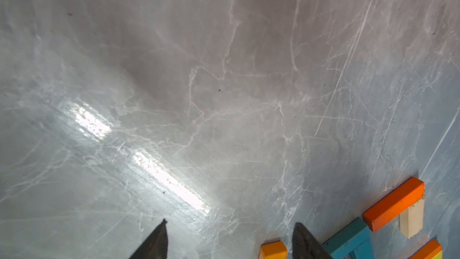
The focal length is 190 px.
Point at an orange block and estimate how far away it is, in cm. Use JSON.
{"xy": [409, 192], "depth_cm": 25.3}
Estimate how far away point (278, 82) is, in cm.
14.9
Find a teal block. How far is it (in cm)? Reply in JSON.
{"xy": [355, 233], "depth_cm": 25.0}
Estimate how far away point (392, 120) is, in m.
0.208
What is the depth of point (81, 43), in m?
0.105
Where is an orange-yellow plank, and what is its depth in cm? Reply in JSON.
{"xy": [273, 252], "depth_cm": 21.3}
